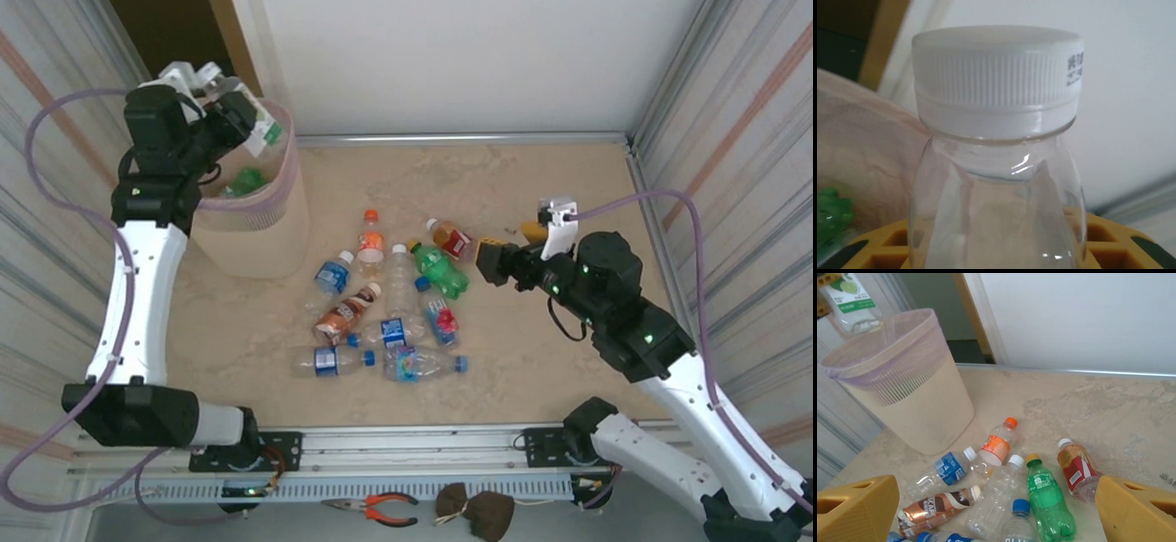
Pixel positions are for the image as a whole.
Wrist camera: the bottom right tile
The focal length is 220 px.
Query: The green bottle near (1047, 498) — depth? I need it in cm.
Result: ~36.0 centimeters
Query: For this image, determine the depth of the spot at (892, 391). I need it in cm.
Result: ~44.2 centimeters
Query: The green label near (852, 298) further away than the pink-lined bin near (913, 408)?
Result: nope
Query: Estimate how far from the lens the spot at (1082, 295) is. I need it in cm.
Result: ~58.0 centimeters
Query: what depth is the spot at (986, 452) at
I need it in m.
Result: ~0.469 meters
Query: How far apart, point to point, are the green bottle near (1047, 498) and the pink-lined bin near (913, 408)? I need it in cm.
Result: ~32.5 centimeters
